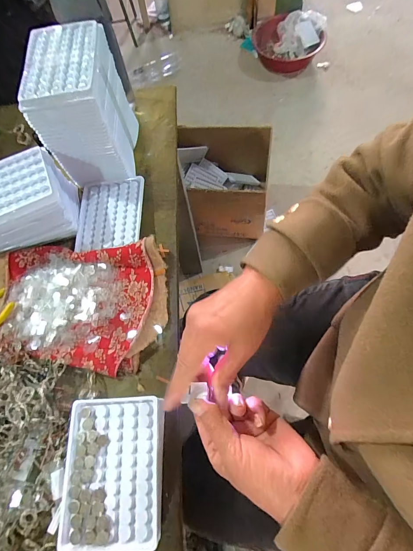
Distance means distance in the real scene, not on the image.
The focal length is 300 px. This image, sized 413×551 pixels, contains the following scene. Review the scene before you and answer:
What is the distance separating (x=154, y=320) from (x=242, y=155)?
3.047 ft

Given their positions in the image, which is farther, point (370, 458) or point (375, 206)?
point (375, 206)

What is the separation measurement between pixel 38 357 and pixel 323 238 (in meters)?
0.349

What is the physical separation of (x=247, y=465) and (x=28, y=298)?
32.3 cm

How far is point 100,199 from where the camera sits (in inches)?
17.56

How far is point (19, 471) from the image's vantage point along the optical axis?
1.022 feet

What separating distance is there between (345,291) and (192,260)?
75.2 centimetres

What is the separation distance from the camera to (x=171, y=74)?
165.9 centimetres

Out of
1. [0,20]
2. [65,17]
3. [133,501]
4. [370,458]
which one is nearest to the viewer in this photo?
[370,458]

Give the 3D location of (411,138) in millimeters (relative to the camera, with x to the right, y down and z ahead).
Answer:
(181, -122, 264)

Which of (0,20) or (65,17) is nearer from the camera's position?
(65,17)

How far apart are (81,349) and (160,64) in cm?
185.6

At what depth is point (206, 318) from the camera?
272mm

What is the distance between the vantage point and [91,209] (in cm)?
44.4

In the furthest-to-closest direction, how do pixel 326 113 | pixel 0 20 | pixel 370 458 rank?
pixel 326 113 > pixel 0 20 > pixel 370 458

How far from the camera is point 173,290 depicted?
1.314ft

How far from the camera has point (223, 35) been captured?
170.6 centimetres

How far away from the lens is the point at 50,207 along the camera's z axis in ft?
1.195

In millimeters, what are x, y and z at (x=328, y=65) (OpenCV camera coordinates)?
(623, -1074, 1513)

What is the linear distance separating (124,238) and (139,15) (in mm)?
2004

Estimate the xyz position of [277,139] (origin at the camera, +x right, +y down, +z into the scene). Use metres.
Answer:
(0.354, -0.678, 1.478)

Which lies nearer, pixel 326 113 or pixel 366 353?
pixel 366 353

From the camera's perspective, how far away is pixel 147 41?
1.749 m
